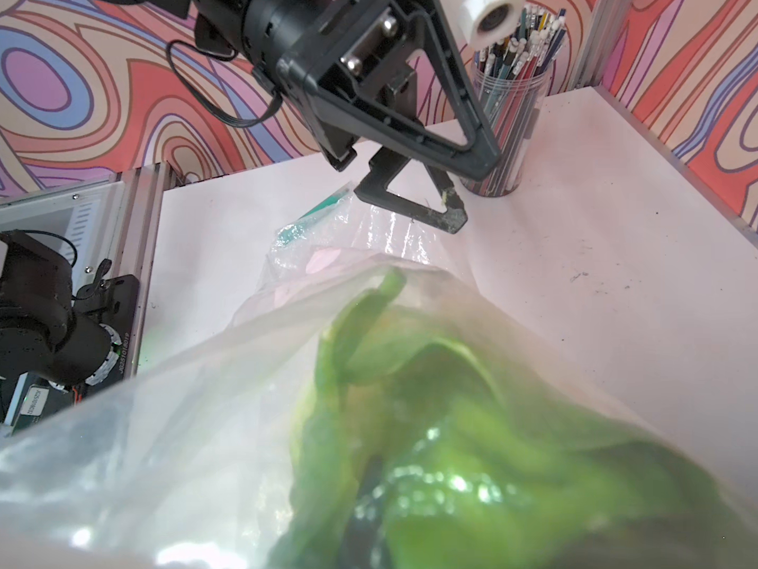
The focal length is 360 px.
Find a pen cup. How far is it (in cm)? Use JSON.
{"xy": [510, 98], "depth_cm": 37.6}
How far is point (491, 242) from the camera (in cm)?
43.7
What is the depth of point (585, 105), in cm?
56.6
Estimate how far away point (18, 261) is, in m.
0.288
